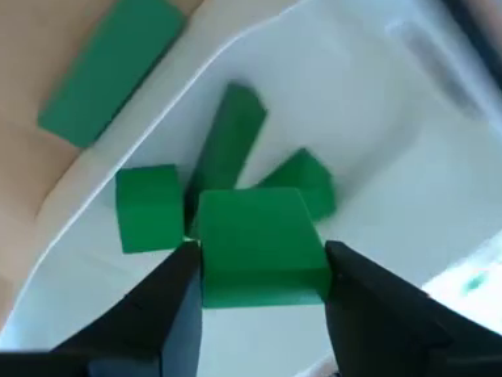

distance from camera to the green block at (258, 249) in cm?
10.2cm
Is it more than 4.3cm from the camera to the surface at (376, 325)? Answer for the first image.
Yes
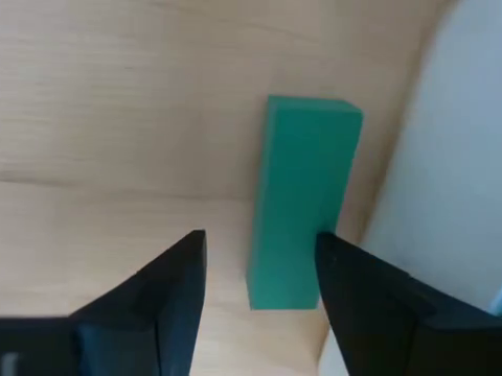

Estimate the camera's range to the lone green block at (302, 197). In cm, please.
10.3cm
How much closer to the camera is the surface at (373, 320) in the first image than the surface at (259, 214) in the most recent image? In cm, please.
3.6cm
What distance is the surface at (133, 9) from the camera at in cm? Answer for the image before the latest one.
17.3cm
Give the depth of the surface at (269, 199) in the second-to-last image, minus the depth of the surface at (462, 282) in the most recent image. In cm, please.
3.6cm
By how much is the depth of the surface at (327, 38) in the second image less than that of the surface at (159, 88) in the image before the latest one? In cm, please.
8.2cm
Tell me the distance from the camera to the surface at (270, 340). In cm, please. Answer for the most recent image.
15.4cm
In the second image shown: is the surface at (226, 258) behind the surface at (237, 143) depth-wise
Yes
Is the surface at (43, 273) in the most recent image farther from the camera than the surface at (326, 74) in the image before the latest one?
No
